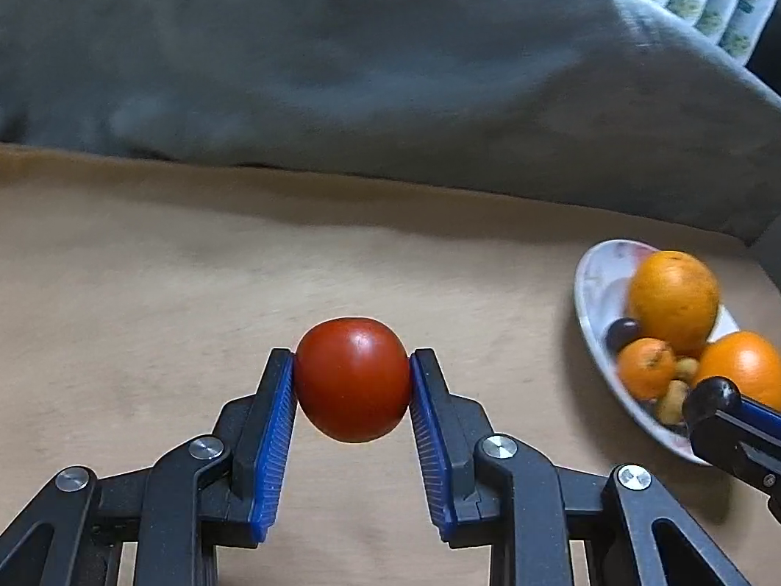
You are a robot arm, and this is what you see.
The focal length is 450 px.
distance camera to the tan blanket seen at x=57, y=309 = 7.2 in
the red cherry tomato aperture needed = 1.1 in
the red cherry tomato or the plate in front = the red cherry tomato
